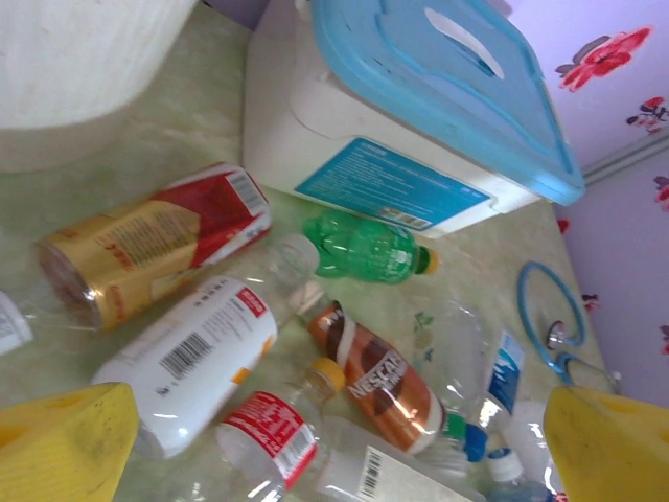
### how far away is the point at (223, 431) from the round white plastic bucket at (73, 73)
0.223 m

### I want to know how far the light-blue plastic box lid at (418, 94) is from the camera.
0.271 m

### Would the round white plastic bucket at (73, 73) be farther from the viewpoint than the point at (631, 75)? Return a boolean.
false

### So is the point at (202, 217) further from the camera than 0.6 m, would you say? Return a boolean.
false

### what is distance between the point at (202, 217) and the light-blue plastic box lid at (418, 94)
0.164 m

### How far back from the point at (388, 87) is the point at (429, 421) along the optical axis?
0.070 m

